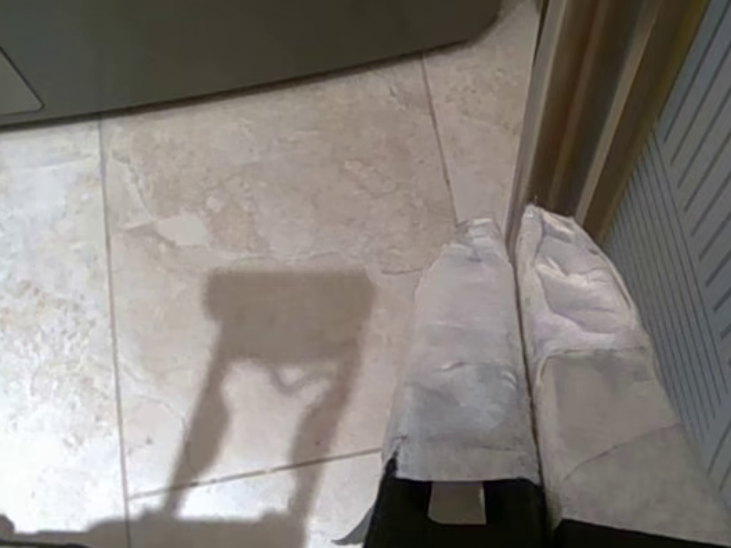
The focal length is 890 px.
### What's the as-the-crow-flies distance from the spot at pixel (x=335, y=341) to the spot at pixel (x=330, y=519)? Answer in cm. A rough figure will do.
16 cm

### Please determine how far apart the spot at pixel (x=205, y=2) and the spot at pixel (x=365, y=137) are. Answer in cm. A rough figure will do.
21 cm

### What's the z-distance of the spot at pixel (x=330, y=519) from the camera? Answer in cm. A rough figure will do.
78 cm

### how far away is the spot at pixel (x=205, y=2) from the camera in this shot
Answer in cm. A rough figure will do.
79 cm

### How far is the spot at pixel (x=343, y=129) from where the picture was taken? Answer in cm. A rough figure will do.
92 cm

